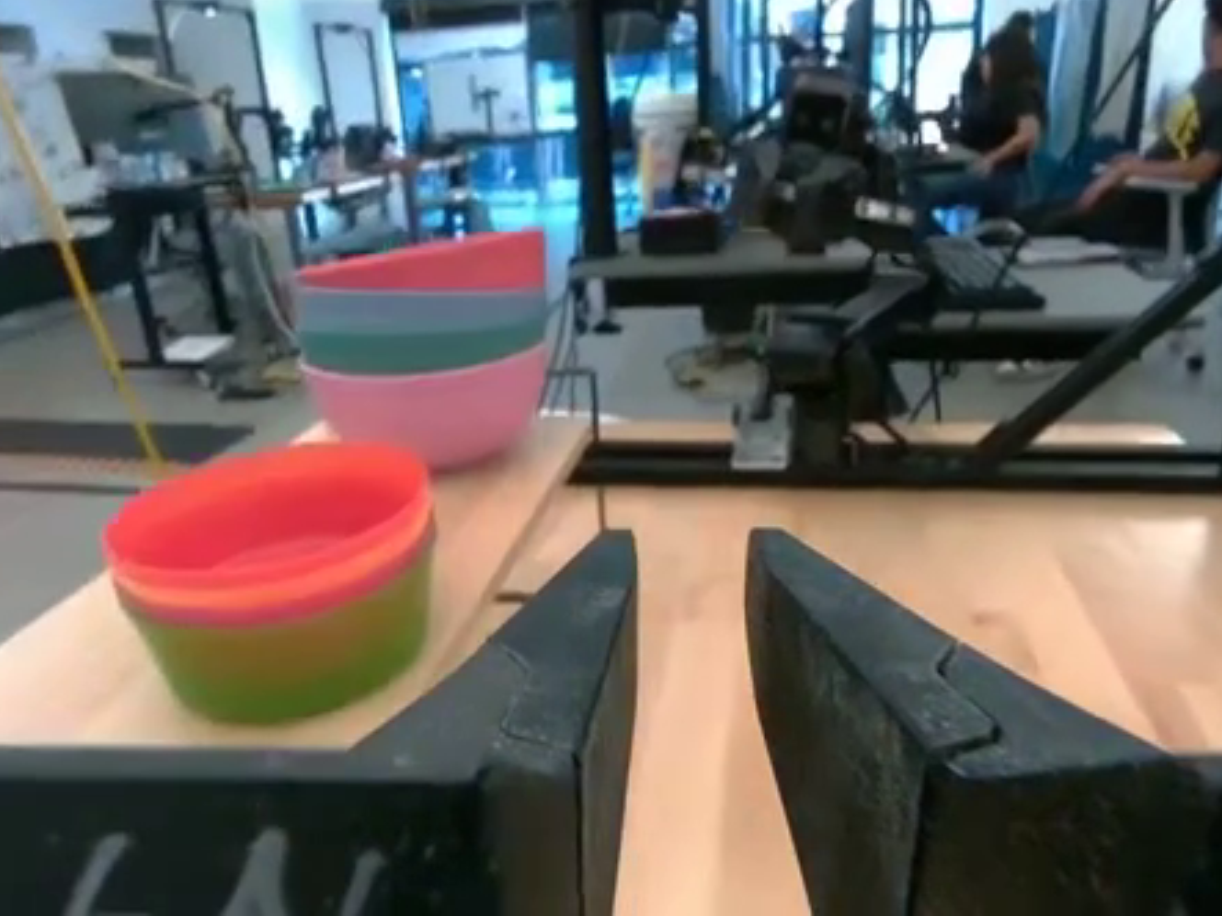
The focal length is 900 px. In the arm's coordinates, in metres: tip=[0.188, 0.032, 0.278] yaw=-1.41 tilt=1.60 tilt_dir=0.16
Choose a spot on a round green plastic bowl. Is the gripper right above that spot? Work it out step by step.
Round green plastic bowl: pixel (263, 671)
Spot straight below the gripper: below the image
Error right in the image: about -0.144 m
Error up in the image: about 0.169 m
Image right, in the arm's axes = (cos(yaw), sin(yaw)) = (cos(-1.41), sin(-1.41)) = (0.160, -0.987)
Image up, in the arm's axes = (-sin(yaw), cos(yaw)) = (0.987, 0.160)
Move = error right * image right + error up * image up = -0.144 * (0.160, -0.987) + 0.169 * (0.987, 0.160) = (0.144, 0.169) m
Target = tip + move = (0.188, 0.032) + (0.144, 0.169) = (0.332, 0.201) m
Length of the move = sqrt(0.144^2 + 0.169^2) = 0.222 m
Lined up (within 0.02 m)? 0.222 >= 0.02, so no
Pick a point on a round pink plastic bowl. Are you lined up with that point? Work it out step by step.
Round pink plastic bowl: pixel (453, 415)
Spot straight below the gripper: below the image
Error right in the image: about -0.108 m
Error up in the image: about 0.367 m
Image right, in the arm's axes = (cos(yaw), sin(yaw)) = (cos(-1.41), sin(-1.41)) = (0.160, -0.987)
Image up, in the arm's axes = (-sin(yaw), cos(yaw)) = (0.987, 0.160)
Move = error right * image right + error up * image up = -0.108 * (0.160, -0.987) + 0.367 * (0.987, 0.160) = (0.345, 0.165) m
Target = tip + move = (0.188, 0.032) + (0.345, 0.165) = (0.533, 0.197) m
Length of the move = sqrt(0.345^2 + 0.165^2) = 0.382 m
Lined up (within 0.02 m)? 0.382 >= 0.02, so no
